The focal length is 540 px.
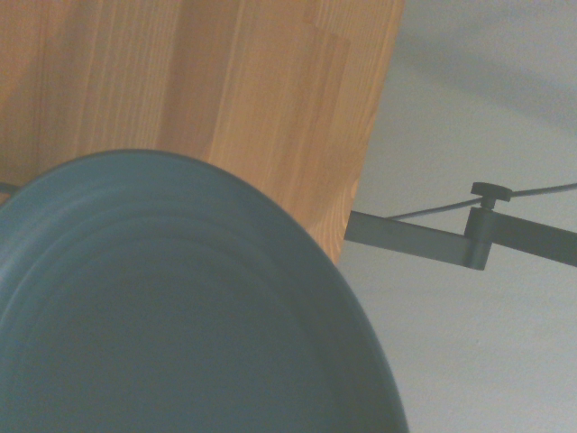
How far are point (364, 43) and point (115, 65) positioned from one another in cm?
17.6

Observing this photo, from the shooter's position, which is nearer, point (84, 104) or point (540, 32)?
point (84, 104)

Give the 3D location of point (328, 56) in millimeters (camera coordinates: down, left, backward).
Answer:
(-109, -28, -358)

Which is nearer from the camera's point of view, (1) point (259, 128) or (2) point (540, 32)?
(1) point (259, 128)

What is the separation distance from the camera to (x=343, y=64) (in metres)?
0.369

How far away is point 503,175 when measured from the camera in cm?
66.1

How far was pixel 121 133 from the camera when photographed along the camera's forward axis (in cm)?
28.7

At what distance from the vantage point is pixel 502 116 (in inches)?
26.33

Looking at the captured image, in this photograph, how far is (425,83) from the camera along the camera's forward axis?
74.1 centimetres

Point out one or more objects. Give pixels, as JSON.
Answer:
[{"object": "blurred plate", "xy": [171, 316]}]

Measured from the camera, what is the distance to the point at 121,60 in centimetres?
27.7

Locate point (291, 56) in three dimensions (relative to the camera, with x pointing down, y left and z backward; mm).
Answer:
(-104, -4, -340)

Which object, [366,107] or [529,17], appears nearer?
[366,107]

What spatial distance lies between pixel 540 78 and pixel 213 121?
482 millimetres

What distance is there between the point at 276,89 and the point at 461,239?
231mm

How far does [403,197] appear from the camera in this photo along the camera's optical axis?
747 mm

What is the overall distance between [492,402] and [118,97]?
547 millimetres

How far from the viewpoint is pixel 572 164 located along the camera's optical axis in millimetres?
615
